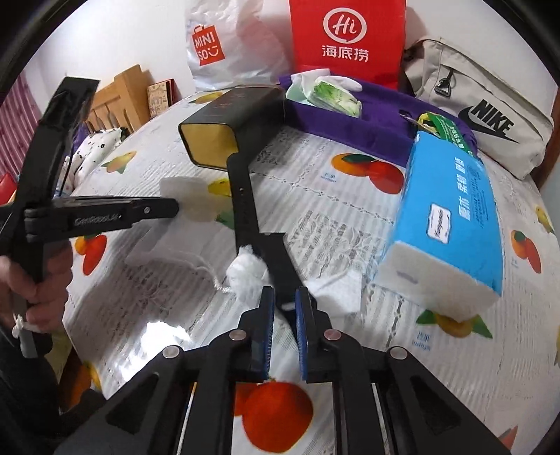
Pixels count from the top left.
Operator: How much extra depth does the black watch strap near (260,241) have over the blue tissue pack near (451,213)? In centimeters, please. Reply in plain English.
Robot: Estimated 6.6 centimeters.
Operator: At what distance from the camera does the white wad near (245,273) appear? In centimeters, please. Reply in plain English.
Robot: Estimated at 14.1 centimeters.
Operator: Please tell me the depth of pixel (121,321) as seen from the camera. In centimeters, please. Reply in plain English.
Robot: 13.5 centimeters or so.
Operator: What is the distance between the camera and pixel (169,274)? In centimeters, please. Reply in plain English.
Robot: Around 16.0 centimeters.
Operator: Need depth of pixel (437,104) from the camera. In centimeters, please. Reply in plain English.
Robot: Depth: 27.0 centimeters.
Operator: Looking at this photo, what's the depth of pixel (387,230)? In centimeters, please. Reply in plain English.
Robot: It's about 17.4 centimeters away.
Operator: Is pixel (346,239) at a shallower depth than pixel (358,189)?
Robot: Yes
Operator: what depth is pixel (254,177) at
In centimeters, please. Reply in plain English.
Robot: Somewhere near 22.0 centimeters.
